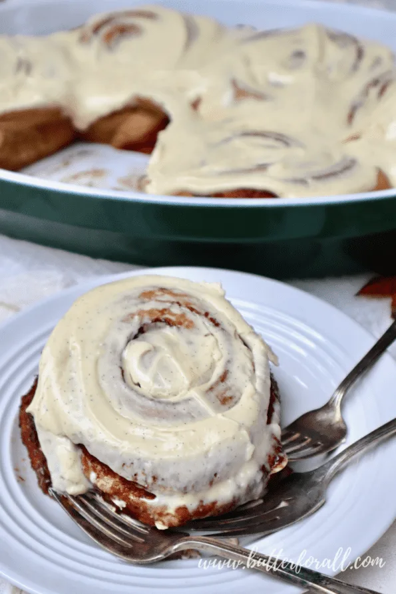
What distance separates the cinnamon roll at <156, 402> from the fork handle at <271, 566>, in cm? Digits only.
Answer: 8.8
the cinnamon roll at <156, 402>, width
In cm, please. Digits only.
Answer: 10.1
